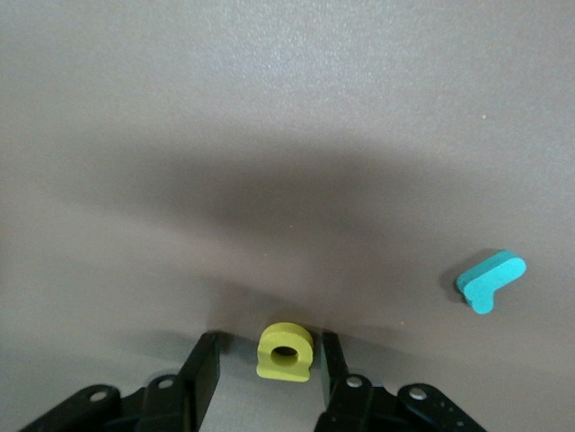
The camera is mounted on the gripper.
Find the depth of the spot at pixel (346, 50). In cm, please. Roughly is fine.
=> 12 cm
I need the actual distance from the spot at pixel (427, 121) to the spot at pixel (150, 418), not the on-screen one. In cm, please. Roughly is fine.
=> 13 cm
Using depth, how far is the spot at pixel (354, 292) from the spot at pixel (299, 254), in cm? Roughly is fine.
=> 3 cm
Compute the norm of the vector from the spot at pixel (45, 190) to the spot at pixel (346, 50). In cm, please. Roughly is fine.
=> 13 cm
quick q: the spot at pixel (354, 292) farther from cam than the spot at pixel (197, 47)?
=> Yes
